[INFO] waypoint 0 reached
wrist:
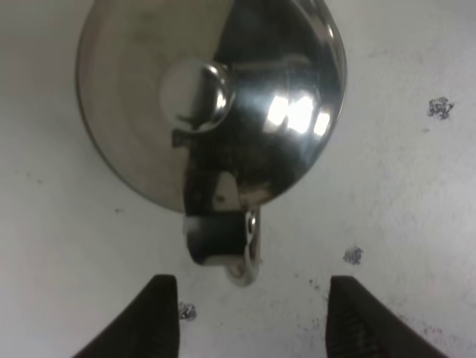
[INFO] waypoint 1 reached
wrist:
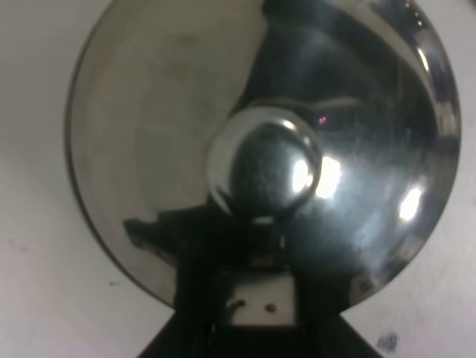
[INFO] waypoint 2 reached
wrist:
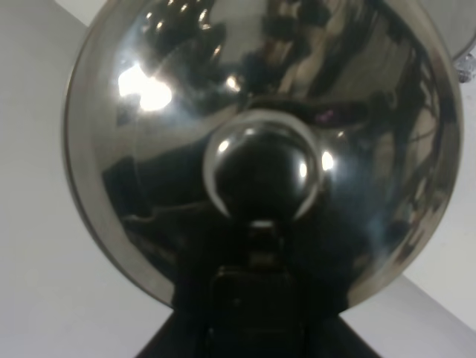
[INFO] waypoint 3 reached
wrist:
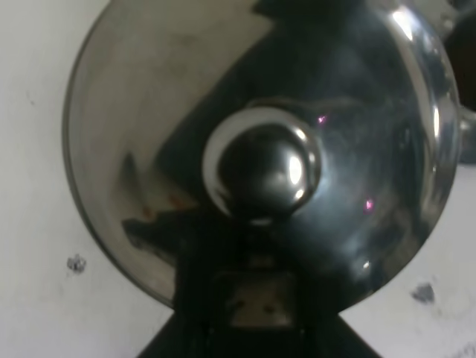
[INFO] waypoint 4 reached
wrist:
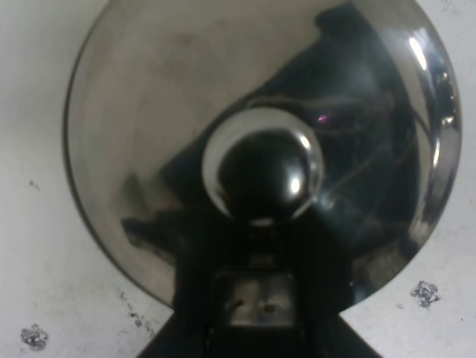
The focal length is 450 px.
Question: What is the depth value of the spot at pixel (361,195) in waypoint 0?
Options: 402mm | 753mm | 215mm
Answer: 215mm

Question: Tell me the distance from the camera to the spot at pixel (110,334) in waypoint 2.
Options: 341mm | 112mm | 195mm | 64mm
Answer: 341mm

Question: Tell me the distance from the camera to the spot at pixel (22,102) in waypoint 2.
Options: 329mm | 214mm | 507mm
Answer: 329mm

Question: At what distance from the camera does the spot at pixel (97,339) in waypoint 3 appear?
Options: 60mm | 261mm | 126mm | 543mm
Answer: 261mm

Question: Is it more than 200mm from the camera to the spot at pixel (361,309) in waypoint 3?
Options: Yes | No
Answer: Yes

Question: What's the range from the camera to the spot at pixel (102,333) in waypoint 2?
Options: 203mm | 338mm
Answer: 338mm

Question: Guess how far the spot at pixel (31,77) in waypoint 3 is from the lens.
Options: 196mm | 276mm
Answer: 276mm

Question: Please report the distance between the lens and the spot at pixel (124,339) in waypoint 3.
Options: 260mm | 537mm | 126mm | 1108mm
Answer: 260mm

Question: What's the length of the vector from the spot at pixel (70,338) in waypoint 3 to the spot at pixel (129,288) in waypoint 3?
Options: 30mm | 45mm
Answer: 45mm

